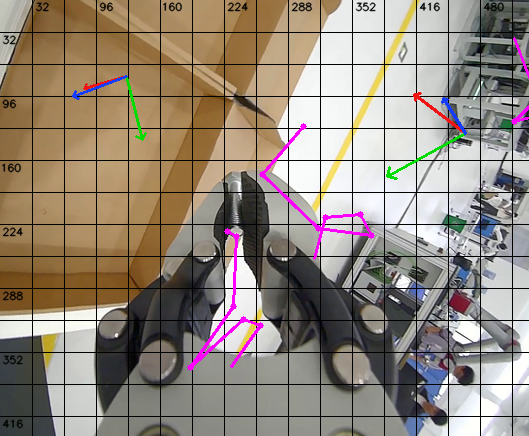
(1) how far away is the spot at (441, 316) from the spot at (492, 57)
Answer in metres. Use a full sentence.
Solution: From the spot at (492, 57) to the spot at (441, 316) it is 3.02 m.
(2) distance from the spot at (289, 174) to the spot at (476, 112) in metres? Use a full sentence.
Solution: The distance from the spot at (289, 174) to the spot at (476, 112) is 3.02 m.
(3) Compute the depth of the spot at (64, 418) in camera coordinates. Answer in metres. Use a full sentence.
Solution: Looking through the camera, the spot at (64, 418) is about 1.36 m away.
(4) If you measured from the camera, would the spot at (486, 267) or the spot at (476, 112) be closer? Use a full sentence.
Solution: Between the spot at (486, 267) and the spot at (476, 112), the one more in the foreground is the spot at (476, 112).
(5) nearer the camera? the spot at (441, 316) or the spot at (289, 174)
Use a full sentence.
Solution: Between the spot at (289, 174) and the spot at (441, 316), the nearer to the camera turns out to be the spot at (289, 174).
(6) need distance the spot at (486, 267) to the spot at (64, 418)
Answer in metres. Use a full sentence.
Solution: The straight-line distance between the spot at (486, 267) and the spot at (64, 418) is 6.87 m.
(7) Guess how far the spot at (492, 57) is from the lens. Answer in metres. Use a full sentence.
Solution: In this image, the depth of the spot at (492, 57) is roughly 2.62 m.
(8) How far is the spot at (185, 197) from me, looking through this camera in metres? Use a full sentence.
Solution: The spot at (185, 197) appears at a camera distance of 0.36 m.
